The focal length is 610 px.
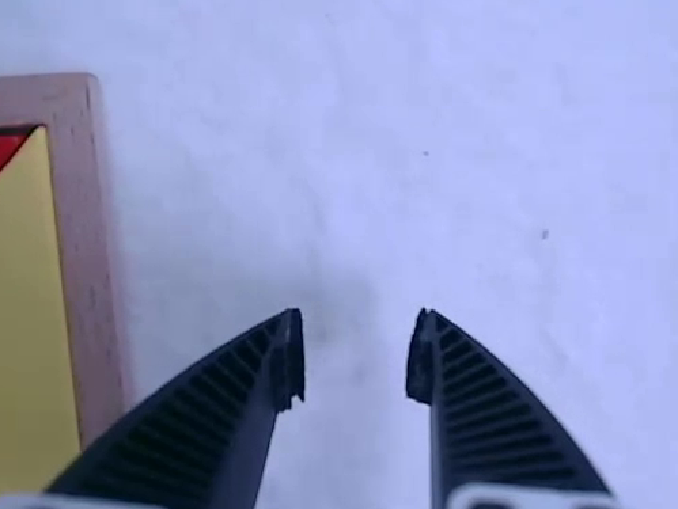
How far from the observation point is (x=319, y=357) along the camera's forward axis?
14.0cm

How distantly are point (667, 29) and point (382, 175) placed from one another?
0.070 metres

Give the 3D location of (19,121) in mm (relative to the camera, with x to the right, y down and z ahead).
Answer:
(-63, -26, 121)

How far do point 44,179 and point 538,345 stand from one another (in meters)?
0.113

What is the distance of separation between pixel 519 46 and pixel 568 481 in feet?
0.296

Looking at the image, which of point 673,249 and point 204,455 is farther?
point 673,249

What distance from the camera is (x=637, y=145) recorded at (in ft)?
0.450

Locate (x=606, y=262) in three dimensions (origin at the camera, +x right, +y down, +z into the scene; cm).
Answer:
(6.1, 0.2, 14.0)

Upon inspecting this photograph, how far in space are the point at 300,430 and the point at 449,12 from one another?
99 mm

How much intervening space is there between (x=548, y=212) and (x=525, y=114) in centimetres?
2.2

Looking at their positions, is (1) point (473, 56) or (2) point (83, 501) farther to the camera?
(1) point (473, 56)

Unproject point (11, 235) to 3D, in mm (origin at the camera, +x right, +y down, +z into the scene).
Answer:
(-66, -4, 123)

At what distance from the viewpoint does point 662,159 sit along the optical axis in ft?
0.452

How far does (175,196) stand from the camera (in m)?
0.133

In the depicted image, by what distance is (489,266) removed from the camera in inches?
5.47

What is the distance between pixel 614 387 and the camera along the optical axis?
0.145 meters

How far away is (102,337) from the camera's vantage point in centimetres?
12.8

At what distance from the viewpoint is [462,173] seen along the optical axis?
0.445 ft

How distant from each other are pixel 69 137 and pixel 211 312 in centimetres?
4.7

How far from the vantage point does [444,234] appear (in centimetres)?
13.7
